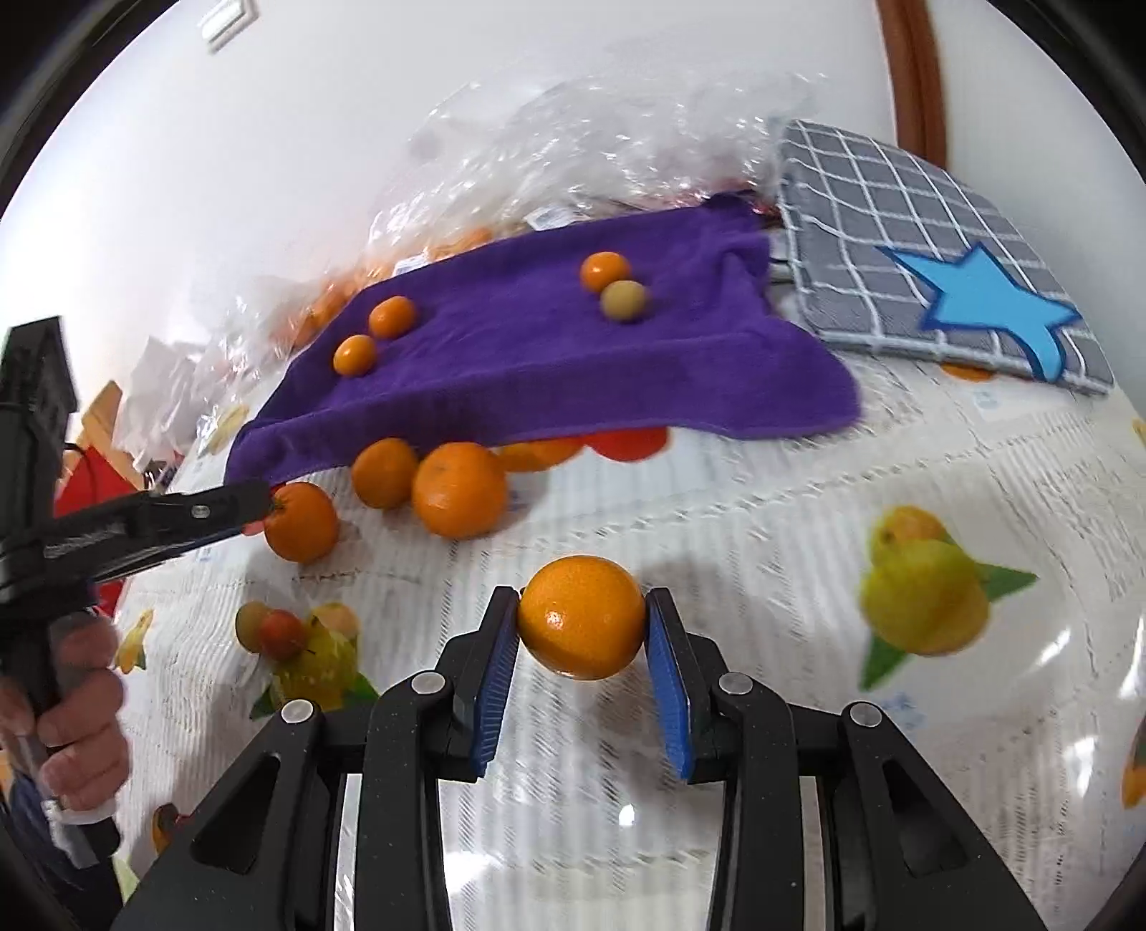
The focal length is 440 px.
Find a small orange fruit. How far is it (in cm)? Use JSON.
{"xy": [582, 609], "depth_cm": 10.2}
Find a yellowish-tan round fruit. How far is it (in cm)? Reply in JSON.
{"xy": [622, 302], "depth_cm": 23.9}
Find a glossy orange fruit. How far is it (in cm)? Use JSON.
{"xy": [384, 470], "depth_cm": 19.5}
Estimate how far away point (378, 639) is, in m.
0.162
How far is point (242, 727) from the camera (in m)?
0.141
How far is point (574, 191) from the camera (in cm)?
33.7
